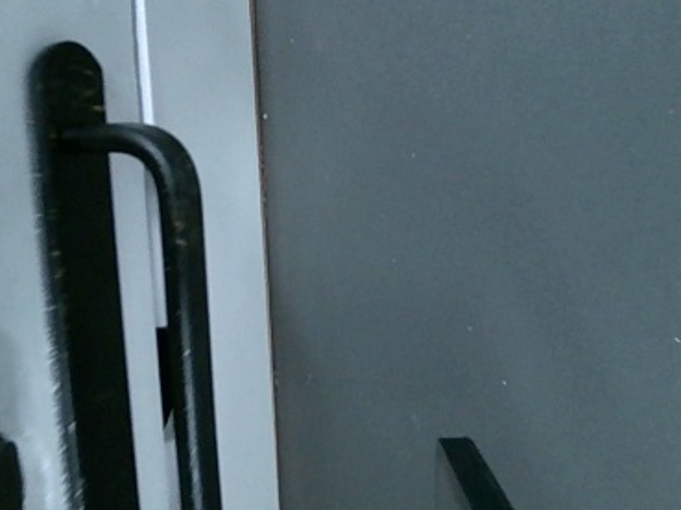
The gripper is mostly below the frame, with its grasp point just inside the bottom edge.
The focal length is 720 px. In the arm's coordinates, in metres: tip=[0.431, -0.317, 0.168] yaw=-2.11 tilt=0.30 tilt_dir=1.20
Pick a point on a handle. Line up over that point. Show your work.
Handle: at (71, 93)
Spot straight below the gripper: (367, 297)
Gap right in the picture: about -0.049 m
Gap up in the picture: about 0.091 m
Picture right, in the arm's axes = (cos(yaw), sin(yaw)) = (cos(-2.11), sin(-2.11)) = (-0.513, -0.858)
Picture up, in the arm's axes = (-sin(yaw), cos(yaw)) = (0.858, -0.513)
Move = gap right * picture right + gap up * picture up = -0.049 * (-0.513, -0.858) + 0.091 * (0.858, -0.513) = (0.103, -0.005) m
Target = tip + move = (0.431, -0.317) + (0.103, -0.005) = (0.534, -0.322) m
Length of the move = sqrt(0.103^2 + (-0.005)^2) = 0.103 m
Already lined up (within 0.02 m)? 0.103 >= 0.02, so no
